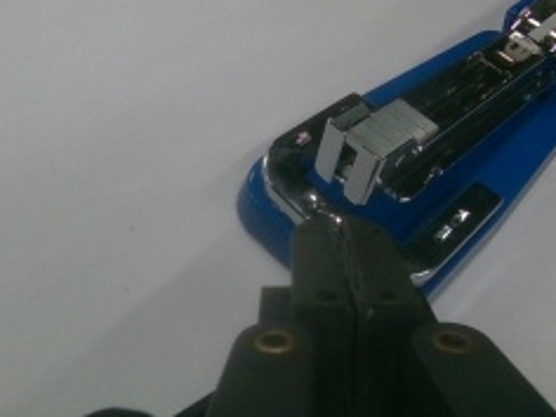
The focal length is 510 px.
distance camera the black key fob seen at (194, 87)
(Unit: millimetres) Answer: Not visible
Is a stapler visible? Answer: Yes
